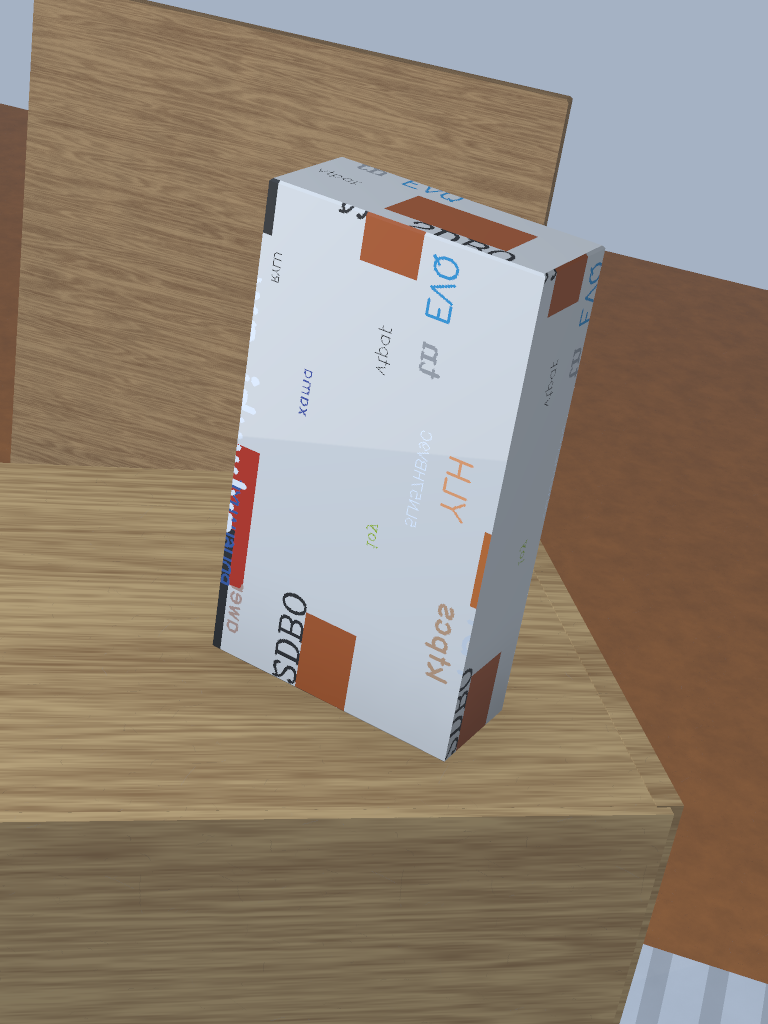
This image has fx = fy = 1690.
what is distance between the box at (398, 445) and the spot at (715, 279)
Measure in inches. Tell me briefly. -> Around 184.7in.
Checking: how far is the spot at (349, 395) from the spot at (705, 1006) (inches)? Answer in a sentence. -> My estimate is 35.0in.
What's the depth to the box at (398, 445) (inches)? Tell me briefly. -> Close to 19.3in.
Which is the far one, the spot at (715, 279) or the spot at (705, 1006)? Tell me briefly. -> the spot at (715, 279)
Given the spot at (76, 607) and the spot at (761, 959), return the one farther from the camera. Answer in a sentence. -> I'd go with the spot at (761, 959).
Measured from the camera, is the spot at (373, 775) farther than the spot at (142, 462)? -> No
